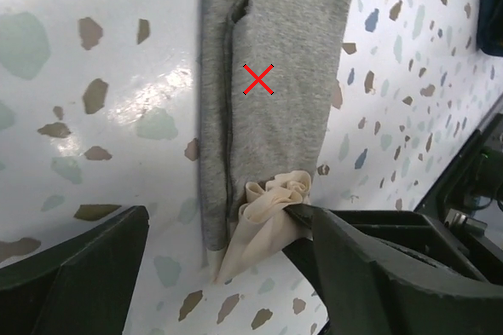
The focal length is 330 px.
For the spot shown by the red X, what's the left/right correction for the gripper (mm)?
15 millimetres right
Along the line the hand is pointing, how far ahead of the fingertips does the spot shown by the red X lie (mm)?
60 millimetres
